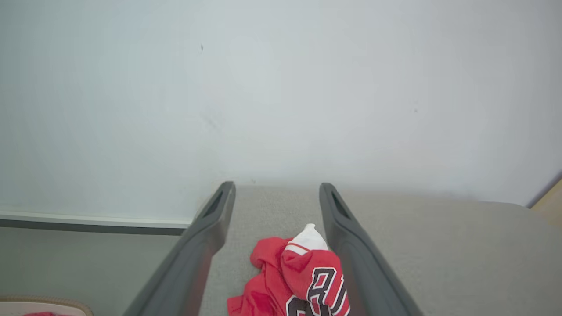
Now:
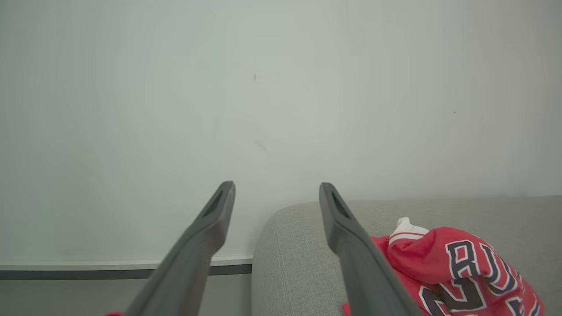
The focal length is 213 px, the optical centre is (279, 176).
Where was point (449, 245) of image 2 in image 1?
[316, 270]
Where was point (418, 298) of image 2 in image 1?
[284, 306]
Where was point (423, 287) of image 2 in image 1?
[294, 296]
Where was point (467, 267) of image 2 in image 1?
[318, 295]
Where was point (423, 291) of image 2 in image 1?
[291, 300]
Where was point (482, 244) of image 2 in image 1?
[342, 275]
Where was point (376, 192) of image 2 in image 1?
[328, 177]
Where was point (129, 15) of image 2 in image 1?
out of view
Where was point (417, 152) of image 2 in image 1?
[373, 146]
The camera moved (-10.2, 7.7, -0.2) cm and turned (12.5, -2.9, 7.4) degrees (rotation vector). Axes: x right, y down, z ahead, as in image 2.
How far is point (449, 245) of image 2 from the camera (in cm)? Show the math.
Match in image 1: (316, 270)
Lens distortion: too large to triangulate
Depth by eye ~ 20.7 cm
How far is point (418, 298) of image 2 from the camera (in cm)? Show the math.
Match in image 1: (284, 306)
Lens distortion: small
With the camera's turn undone = (284, 306) rotated by (-12.5, 2.9, -7.4) degrees = (320, 379)
Shift in x = 320 - 418 = -98 px
Pixels from centre = 320 - 279 = 41 px
Depth = (focal length * move right - pixels from centre * move ahead) / shift = (213 * (-10.2) - 41 * (-0.2)) / (-98) = (-2172.6 - (-8.2)) / (-98) = -2164.4 / (-98) = 22.1 cm
